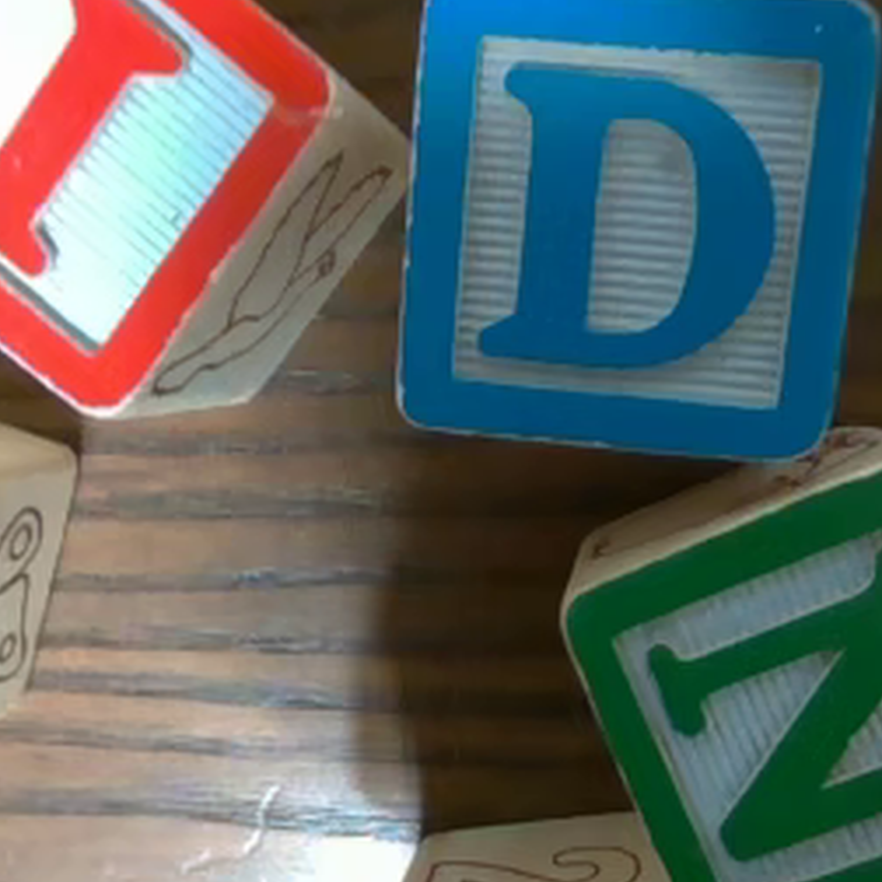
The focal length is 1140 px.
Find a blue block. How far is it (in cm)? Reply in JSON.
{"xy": [645, 117], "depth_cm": 7.4}
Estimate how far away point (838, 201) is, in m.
0.07
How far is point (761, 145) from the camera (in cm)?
7.4
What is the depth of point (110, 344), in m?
0.08
